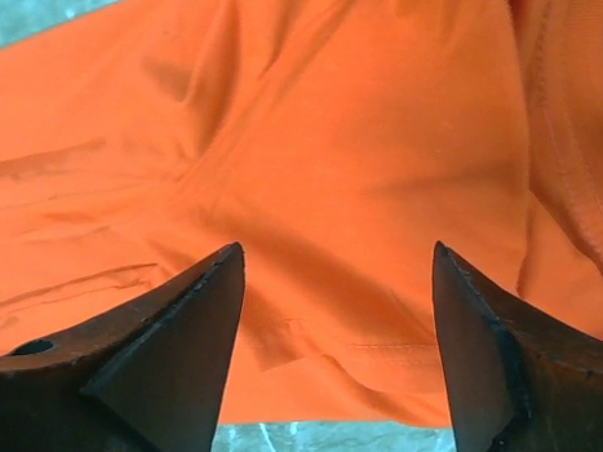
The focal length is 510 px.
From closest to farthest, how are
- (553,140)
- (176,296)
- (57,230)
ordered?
(176,296) → (553,140) → (57,230)

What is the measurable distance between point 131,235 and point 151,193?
0.029 meters

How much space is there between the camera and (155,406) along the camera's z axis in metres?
0.091

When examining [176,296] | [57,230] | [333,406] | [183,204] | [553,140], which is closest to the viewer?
[176,296]

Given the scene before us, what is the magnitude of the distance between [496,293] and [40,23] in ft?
0.767

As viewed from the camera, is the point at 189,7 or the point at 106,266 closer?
the point at 189,7

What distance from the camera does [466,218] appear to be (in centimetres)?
19.9

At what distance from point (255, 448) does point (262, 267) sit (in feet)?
0.414

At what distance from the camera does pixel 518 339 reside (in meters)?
0.078

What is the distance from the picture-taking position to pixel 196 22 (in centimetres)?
21.1

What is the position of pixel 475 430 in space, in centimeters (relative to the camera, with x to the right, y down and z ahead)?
(3.3, 3.8, 9.4)

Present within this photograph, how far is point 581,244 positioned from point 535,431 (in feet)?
0.499

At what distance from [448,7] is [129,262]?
198mm

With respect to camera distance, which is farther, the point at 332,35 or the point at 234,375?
the point at 234,375

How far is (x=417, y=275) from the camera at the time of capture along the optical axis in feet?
0.701

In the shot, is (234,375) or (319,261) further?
(234,375)

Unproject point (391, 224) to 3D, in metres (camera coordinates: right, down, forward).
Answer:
(0.038, -0.001, 0.211)

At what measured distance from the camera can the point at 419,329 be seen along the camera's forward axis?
21.9cm

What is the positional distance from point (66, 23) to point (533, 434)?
245 millimetres

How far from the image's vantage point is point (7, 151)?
273 mm

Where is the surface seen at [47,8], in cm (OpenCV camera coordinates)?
(-11.4, -9.8, 23.3)

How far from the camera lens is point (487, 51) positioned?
170 millimetres

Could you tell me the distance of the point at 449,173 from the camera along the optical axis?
0.640ft
